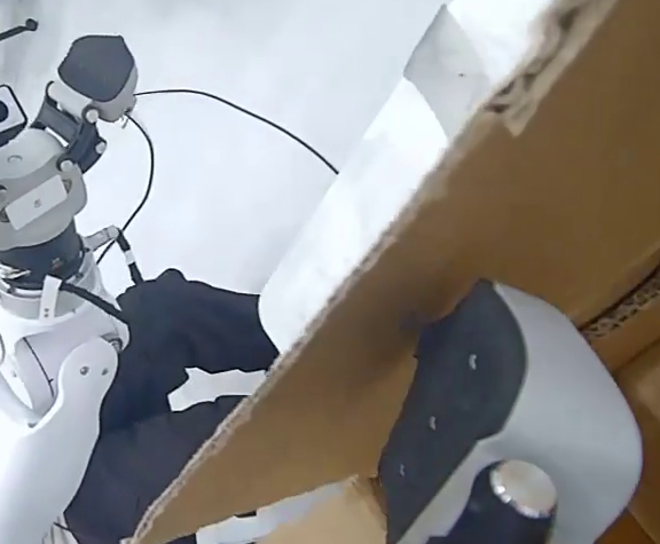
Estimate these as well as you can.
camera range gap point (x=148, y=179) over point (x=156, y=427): 0.97 m
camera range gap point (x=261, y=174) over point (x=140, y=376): 0.65 m
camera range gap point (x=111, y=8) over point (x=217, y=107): 0.32 m
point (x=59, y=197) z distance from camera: 0.30 m
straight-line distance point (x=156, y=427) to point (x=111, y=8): 1.67 m
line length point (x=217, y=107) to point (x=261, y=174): 0.26 m
